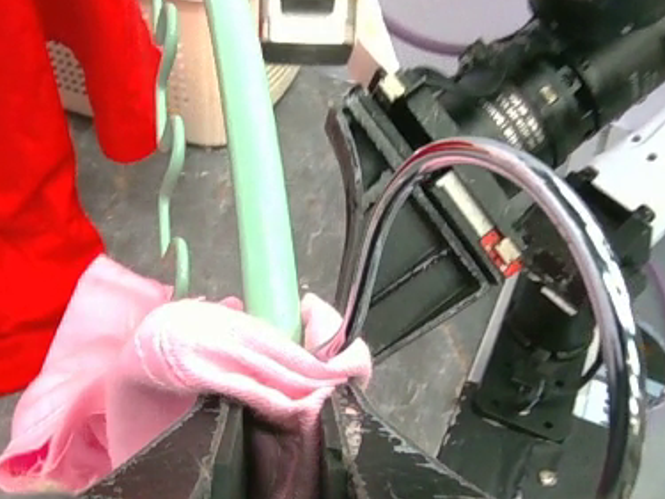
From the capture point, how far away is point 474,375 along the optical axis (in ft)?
1.791

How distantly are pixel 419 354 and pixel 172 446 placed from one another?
0.477m

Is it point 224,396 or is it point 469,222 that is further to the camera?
point 469,222

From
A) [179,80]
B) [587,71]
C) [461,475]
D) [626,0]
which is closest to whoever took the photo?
[626,0]

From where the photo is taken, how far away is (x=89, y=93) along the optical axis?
1.704ft

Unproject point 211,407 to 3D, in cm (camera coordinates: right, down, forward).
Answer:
(-1.9, 2.5, 10.8)

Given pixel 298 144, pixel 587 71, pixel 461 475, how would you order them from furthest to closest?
1. pixel 298 144
2. pixel 461 475
3. pixel 587 71

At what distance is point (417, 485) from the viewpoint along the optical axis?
0.079m

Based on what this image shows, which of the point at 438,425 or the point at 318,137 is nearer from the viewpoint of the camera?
the point at 438,425

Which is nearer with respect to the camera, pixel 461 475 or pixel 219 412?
pixel 219 412

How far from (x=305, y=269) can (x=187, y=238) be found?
11.2 cm

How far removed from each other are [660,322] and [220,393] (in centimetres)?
57.0

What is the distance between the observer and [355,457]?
0.291 feet

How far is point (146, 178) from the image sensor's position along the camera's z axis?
0.672 m

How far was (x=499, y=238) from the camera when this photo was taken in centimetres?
28.1

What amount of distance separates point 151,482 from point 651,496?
1.633 ft

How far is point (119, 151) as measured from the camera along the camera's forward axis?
53.1cm

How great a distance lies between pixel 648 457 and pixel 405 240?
0.333 metres

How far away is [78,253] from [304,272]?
0.194 metres

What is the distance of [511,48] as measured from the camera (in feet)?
0.962

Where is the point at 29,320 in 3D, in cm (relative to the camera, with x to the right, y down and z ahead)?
(-23.6, 5.5, 52.4)

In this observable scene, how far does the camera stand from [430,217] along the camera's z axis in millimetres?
288

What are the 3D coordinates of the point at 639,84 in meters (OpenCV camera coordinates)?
(0.125, -0.067, 0.291)
